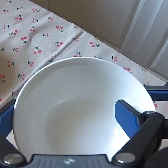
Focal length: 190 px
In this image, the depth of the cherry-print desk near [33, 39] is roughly 33.3 cm.
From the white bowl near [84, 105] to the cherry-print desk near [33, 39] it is 22.0 cm.
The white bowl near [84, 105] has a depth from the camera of 15.9 cm.
